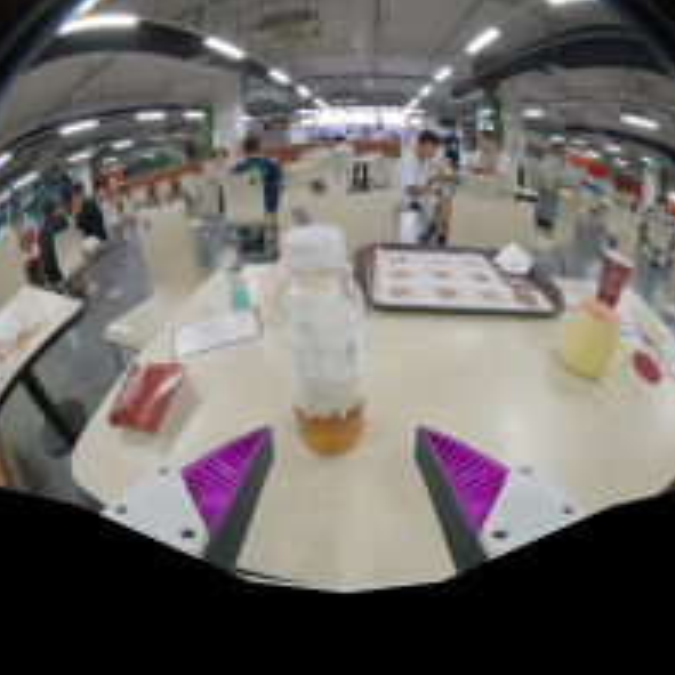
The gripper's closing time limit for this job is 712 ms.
(1) Can you tell if the red packet near [145, 395] is closer to the camera than the pale table near [358, 505]? Yes or no?
Solution: No
(2) Find which of point [573, 474] and point [173, 286] lies farther from the camera.
Solution: Point [173, 286], by depth.
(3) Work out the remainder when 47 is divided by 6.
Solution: The remainder is 5
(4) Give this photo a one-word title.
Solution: Cafeteria
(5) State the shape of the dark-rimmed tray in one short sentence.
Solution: The tray is rectangular with rounded corners.
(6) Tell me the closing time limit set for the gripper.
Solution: The closing time limit is 712 ms.
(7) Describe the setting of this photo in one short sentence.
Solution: It is a large indoor dining area with many chairs and seated people.
